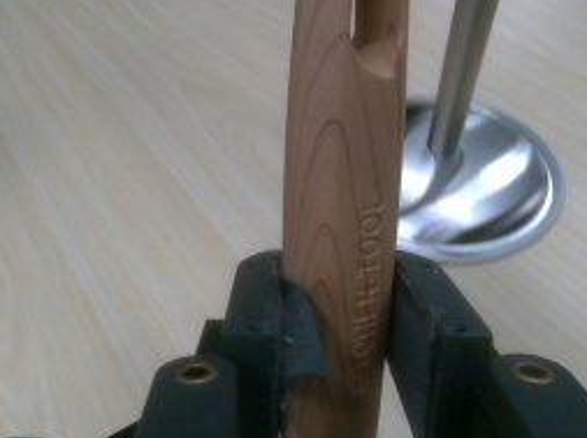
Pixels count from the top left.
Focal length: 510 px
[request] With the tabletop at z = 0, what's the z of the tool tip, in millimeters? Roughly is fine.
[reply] 131 millimetres
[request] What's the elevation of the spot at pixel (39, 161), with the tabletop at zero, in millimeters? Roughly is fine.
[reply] 0 millimetres
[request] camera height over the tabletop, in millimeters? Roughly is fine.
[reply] 226 millimetres
